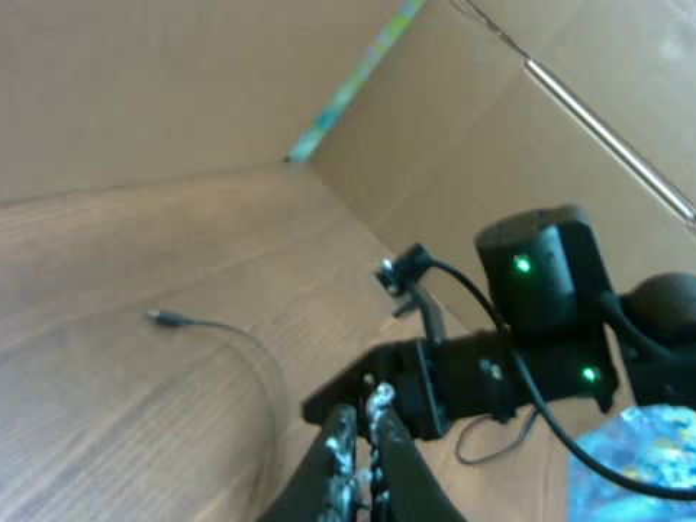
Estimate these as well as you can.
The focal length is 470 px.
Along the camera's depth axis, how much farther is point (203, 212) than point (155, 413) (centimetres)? 25.3 centimeters
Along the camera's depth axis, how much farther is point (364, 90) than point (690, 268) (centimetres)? 17.8 centimeters
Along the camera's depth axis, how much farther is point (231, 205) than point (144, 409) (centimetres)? 31.0 centimeters
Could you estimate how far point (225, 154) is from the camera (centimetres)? 78.0 centimeters
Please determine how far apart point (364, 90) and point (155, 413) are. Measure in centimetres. 72.5 centimeters
